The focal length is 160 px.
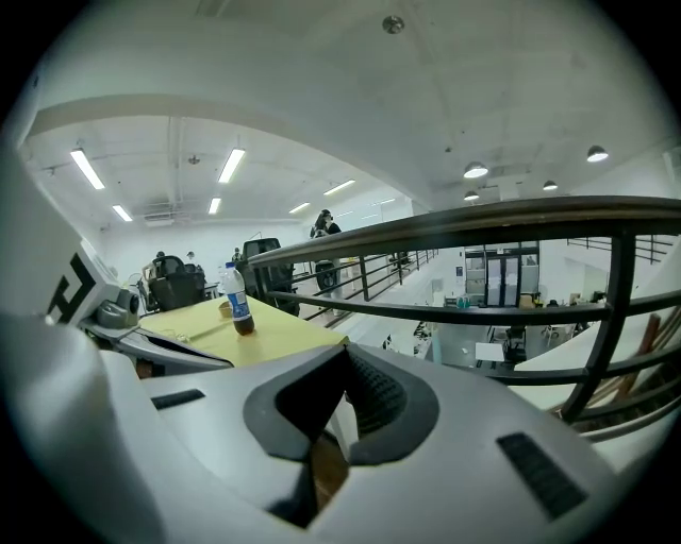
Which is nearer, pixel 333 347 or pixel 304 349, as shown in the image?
pixel 333 347

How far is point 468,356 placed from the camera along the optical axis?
330.8 cm

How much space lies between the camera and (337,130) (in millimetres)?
1527

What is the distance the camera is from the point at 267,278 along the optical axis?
0.934 metres

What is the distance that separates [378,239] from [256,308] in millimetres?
660

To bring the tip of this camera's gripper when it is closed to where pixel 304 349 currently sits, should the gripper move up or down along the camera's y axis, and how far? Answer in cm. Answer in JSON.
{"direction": "down", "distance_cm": 14.6}

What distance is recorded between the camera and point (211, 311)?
2.322 ft

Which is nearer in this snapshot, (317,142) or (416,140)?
(317,142)

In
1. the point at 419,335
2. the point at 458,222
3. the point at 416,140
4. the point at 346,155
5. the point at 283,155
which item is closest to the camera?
the point at 458,222

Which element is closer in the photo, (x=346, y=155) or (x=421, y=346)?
(x=346, y=155)

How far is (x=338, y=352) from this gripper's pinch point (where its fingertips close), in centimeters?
1.1

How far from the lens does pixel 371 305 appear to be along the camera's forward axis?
472mm

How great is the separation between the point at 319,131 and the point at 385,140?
4.562 feet

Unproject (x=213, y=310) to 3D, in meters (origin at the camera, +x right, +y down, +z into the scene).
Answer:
(-0.741, 0.250, 0.730)

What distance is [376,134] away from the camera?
1.987 meters

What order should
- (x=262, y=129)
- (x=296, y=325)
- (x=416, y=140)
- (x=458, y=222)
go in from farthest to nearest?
(x=416, y=140)
(x=262, y=129)
(x=296, y=325)
(x=458, y=222)

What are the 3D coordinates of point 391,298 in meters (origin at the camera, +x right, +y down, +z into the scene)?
(0.682, 0.483, 2.349)

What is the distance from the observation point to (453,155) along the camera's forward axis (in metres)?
2.887

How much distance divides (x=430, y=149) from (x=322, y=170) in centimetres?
265.7

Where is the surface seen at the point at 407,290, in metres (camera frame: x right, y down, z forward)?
(1.066, 0.428, 2.682)

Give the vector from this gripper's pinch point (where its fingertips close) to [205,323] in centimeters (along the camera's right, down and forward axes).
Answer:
(-59.7, 19.5, 43.4)

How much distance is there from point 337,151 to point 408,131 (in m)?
1.682

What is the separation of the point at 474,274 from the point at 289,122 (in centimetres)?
682.0

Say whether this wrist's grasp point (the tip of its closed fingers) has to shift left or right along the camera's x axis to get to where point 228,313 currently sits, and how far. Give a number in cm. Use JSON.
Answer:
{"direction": "left", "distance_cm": 52.3}

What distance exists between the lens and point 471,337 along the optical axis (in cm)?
395.2

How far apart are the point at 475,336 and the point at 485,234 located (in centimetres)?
571.6

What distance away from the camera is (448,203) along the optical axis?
16.123 feet
